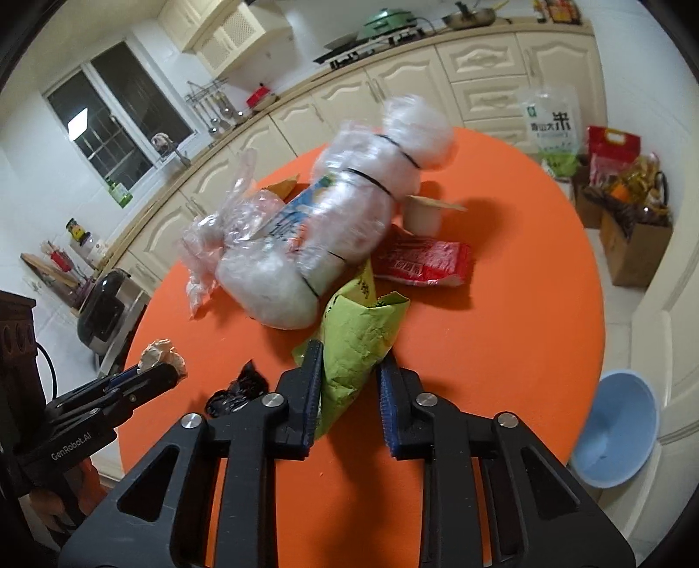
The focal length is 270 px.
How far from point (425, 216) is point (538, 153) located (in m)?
1.52

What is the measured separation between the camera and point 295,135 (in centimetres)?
182.6

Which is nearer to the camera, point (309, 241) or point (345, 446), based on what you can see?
point (345, 446)

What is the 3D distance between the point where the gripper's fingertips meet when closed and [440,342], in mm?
44

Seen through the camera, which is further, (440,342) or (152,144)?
(152,144)

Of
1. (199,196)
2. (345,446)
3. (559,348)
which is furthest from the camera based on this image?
(199,196)

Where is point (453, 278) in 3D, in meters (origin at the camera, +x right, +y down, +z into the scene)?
(0.054, -0.002, 0.132)

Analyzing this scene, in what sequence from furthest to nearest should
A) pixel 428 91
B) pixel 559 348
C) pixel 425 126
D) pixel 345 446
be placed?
pixel 428 91
pixel 425 126
pixel 345 446
pixel 559 348

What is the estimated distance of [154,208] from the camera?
1240 mm

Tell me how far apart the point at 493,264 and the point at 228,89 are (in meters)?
3.04

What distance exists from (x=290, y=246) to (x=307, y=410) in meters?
0.09

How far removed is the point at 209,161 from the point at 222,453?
184.7cm

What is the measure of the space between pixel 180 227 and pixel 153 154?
1.11 m

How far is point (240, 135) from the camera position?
1.60 meters

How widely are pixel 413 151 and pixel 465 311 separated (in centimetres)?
9.2

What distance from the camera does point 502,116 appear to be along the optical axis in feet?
3.46

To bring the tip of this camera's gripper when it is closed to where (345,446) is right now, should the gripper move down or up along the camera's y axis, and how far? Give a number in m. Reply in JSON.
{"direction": "down", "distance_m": 0.040}

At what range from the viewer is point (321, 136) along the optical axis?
174.4 centimetres

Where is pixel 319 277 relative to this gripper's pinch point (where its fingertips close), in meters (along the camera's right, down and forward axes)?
(-0.017, -0.039, 0.015)

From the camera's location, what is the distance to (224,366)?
7.50 inches

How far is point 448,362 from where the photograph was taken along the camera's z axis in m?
0.11

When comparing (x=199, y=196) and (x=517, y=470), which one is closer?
(x=517, y=470)

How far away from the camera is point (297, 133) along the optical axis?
1804mm

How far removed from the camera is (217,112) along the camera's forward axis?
6.712 feet

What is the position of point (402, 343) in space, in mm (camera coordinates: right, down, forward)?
(27, 31, 133)

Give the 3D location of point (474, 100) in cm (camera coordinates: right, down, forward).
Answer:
(65.7, -94.6, 106.9)

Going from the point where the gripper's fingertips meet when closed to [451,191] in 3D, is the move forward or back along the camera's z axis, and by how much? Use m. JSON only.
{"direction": "forward", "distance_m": 0.061}
